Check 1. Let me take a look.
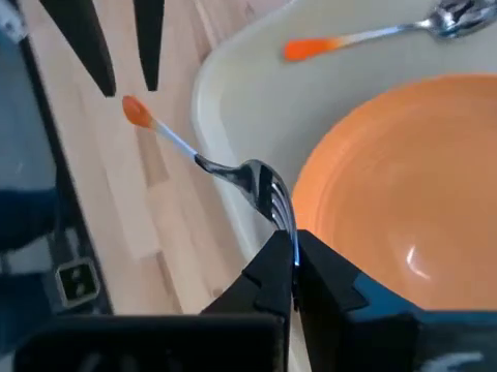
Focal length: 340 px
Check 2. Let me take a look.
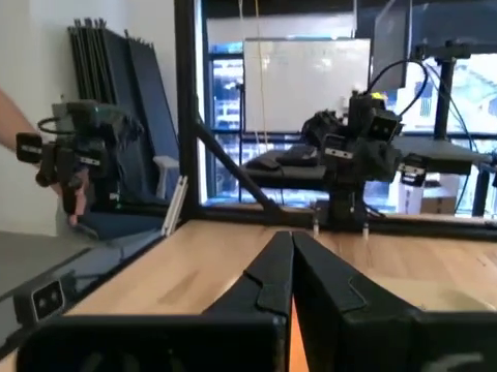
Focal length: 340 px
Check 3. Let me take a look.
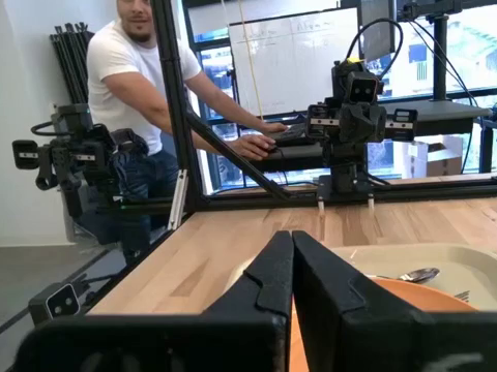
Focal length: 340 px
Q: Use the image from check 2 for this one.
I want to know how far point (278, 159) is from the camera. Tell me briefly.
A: About 120.9 cm.
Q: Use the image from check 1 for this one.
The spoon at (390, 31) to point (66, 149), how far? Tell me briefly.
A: Close to 38.0 cm.
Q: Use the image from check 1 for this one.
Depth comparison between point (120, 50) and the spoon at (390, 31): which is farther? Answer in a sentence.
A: Point (120, 50) is further.
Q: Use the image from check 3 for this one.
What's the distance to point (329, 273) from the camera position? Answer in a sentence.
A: Point (329, 273) sits about 7.3 cm away.
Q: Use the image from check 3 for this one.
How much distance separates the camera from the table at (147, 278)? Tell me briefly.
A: Around 53.9 cm.
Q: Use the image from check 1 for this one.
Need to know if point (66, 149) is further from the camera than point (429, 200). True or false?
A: true
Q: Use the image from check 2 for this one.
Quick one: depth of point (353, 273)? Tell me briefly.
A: About 7.4 cm from the camera.
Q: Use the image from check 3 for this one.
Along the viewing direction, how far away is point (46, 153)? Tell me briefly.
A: 57.6 cm, roughly.
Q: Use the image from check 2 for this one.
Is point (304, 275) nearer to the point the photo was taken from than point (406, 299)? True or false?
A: true
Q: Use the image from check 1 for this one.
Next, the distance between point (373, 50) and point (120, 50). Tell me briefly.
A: roughly 27.2 cm
